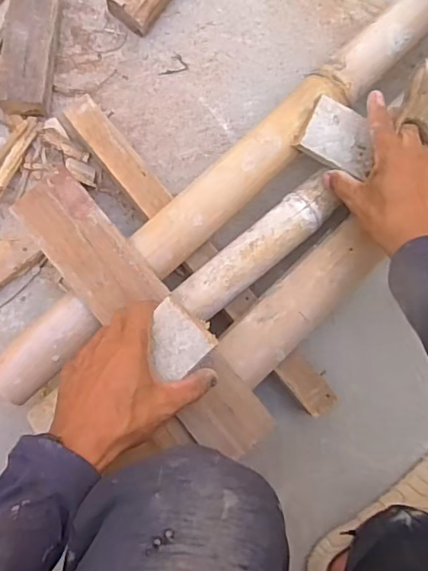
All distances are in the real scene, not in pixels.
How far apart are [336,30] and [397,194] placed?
1.155ft

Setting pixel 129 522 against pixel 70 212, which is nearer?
pixel 129 522

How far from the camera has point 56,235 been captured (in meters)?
0.541

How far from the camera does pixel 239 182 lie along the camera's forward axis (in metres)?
0.572

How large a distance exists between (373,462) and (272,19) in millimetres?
616

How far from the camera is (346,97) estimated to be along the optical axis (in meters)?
0.597

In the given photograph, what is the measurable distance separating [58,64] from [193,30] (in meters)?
0.192

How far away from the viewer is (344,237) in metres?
0.584

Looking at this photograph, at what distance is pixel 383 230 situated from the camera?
0.492 metres

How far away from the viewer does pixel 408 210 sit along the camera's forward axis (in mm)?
480

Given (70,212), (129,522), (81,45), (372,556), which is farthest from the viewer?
(81,45)

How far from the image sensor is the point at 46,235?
54.0 cm

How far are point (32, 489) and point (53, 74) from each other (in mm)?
534

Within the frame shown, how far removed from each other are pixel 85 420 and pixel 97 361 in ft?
0.164

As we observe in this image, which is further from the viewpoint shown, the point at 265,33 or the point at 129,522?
the point at 265,33

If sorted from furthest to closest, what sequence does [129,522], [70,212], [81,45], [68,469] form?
[81,45]
[70,212]
[68,469]
[129,522]

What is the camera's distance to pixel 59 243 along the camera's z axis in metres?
0.540

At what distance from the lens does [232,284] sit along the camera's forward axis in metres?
0.578

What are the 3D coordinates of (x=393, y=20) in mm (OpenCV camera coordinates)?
(214, -316, 608)

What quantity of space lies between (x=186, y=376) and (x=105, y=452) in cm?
9.8

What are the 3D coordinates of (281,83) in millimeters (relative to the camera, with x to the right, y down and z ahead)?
(93, -279, 703)

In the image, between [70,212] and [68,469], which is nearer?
[68,469]

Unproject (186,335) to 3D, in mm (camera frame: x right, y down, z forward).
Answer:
(-25, 44, 466)
